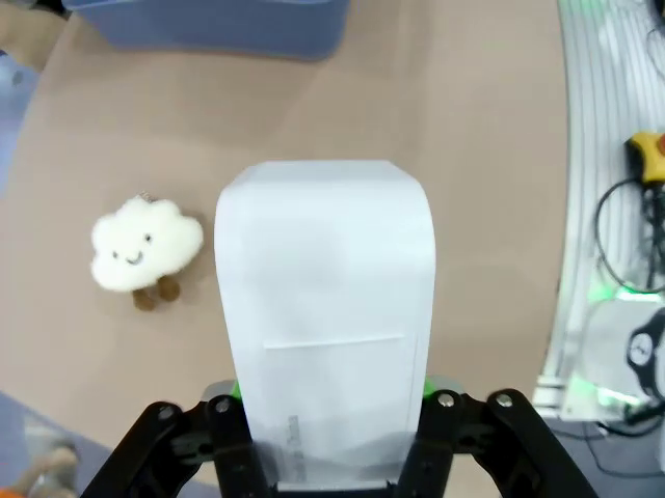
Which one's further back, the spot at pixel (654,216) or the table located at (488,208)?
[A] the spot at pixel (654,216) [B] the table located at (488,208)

A

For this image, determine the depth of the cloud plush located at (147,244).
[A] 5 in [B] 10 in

B

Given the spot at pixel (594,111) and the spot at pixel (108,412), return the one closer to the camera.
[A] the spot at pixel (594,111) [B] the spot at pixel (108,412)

B

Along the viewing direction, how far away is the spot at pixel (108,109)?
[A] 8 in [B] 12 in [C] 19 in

B

